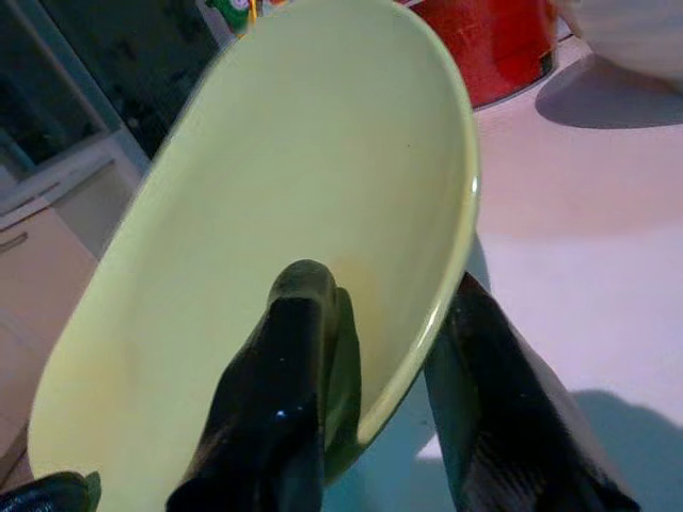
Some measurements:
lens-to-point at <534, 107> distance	26.5 centimetres.
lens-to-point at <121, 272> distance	25.0 centimetres.
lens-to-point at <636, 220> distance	14.8 centimetres.
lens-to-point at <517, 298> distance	14.2 centimetres.
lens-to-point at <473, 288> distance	7.7 centimetres.
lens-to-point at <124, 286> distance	24.5 centimetres.
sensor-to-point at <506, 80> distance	28.8 centimetres.
